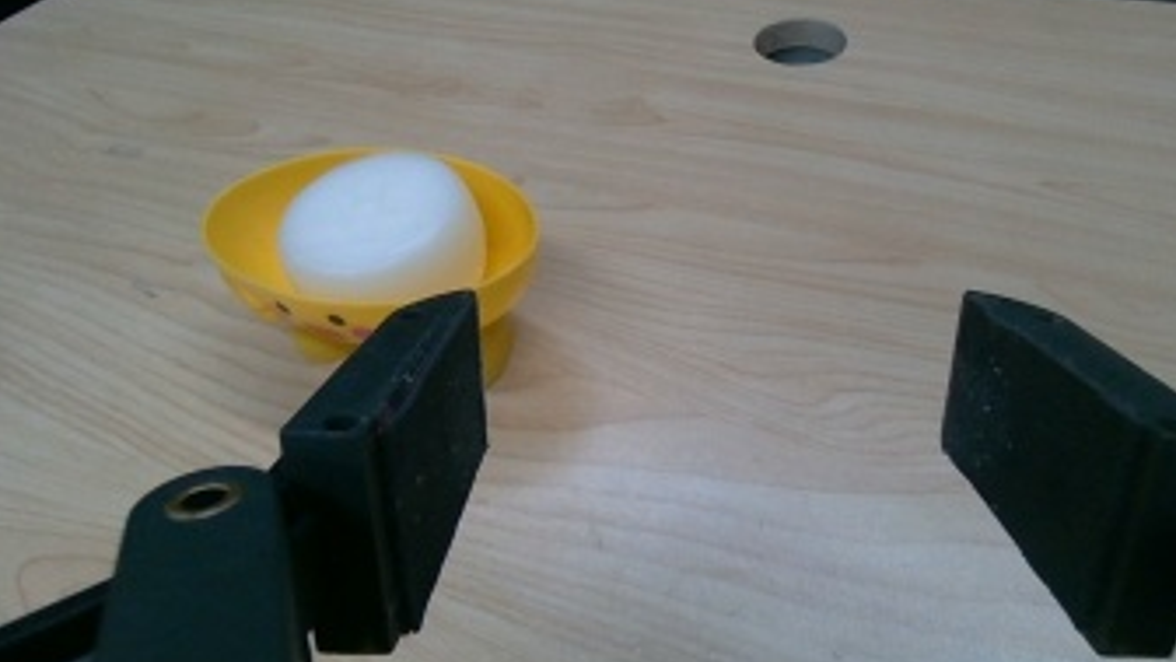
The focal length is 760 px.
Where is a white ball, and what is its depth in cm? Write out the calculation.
Position in the image: (383, 225)
Endpoints: (281, 229), (481, 229)
Size in pixels = 481 - 281 = 200 px
Physical size ≈ 6.4 cm
Distance = focal length · physical size / size in pixels = 760 · 6.4 / 200 = 24.3 cm
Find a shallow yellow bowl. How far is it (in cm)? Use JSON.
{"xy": [327, 323], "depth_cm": 24.0}
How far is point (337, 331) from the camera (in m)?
0.243
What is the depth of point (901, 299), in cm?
28.5
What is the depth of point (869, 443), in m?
0.246
